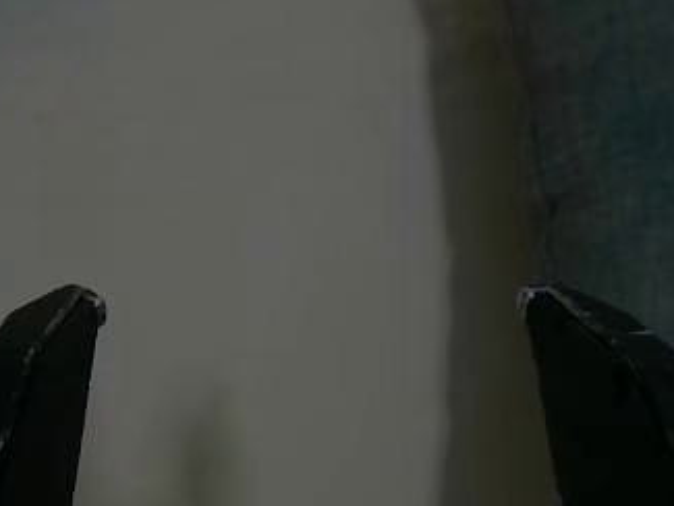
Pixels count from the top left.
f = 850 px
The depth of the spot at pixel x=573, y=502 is 100 mm.
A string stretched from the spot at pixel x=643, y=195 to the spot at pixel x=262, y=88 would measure 175 mm.
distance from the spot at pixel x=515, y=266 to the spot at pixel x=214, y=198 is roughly 117 mm
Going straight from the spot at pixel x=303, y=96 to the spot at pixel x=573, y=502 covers 279 mm.
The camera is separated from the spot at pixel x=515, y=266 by 318 mm.
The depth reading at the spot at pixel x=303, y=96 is 359 mm.
